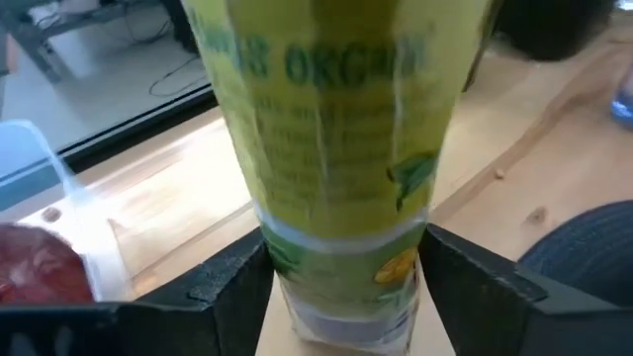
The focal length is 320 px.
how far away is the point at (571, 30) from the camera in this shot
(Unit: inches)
Its depth is about 11.8 inches.
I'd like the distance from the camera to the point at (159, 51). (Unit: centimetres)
It's about 245.5 centimetres away.
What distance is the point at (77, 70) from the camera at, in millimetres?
The point at (77, 70) sits about 2368 millimetres away.
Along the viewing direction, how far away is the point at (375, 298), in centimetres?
9.3 centimetres.
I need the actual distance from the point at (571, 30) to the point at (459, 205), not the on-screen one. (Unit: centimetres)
I get 22.6 centimetres.
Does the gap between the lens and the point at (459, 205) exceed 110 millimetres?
yes
